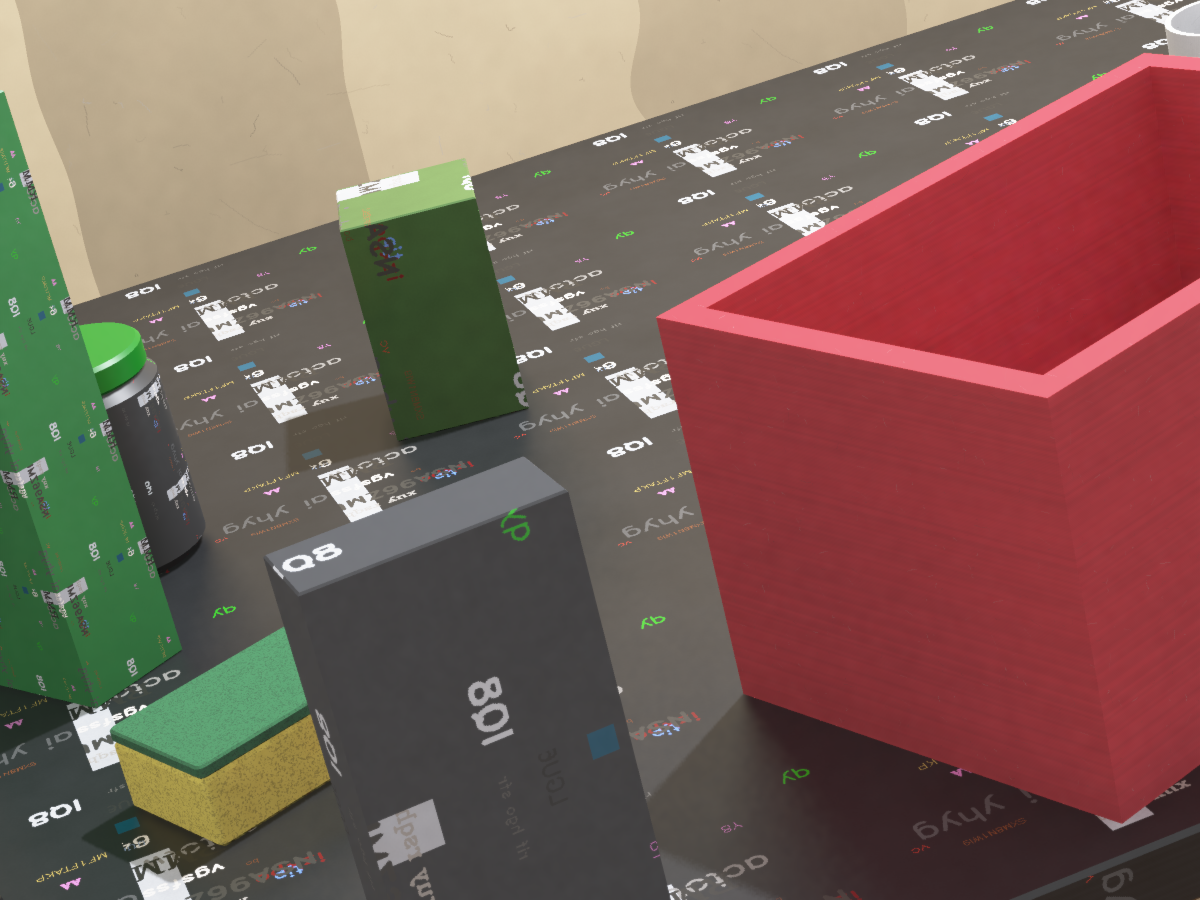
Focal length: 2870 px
### What's the camera depth reading for the surface at 851,56?
1.96 meters.

### What's farther from the viewpoint: the sponge @ 225,745 or the box @ 430,299?
The box.

### Check which of the surface at 1023,539 and the surface at 481,316 is farther from the camera.
The surface at 481,316.

### Which has the lower depth value, the surface at 80,559 or the surface at 199,474?
The surface at 80,559.

### farther from camera: the surface at 371,430 or the surface at 282,717?
The surface at 371,430.

### Distance between the sponge @ 225,745 and the surface at 1023,539 please
0.35 meters.

